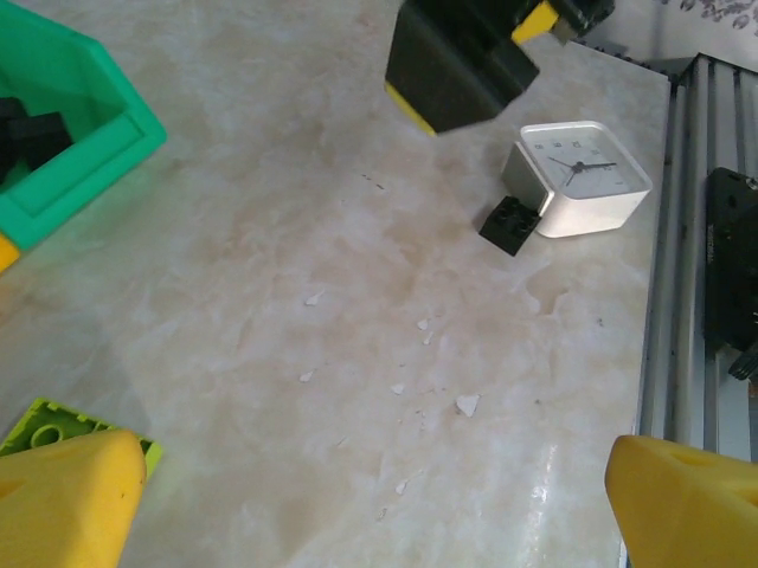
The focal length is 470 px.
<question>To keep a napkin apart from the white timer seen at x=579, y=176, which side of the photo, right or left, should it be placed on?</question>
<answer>left</answer>
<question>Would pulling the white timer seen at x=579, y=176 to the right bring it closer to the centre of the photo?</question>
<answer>no</answer>
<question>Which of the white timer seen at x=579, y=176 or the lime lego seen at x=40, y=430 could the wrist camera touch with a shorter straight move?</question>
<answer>the lime lego</answer>
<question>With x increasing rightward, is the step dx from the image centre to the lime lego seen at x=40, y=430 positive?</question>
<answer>no</answer>
